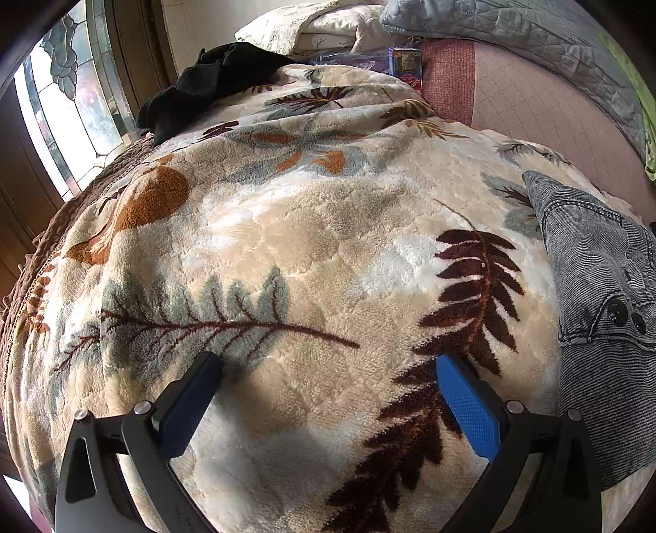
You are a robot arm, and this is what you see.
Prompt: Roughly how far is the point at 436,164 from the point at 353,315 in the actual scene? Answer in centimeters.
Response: About 18.0 cm

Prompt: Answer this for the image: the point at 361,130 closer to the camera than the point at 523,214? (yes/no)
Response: No

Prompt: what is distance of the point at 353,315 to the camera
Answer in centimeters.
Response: About 11.7 cm

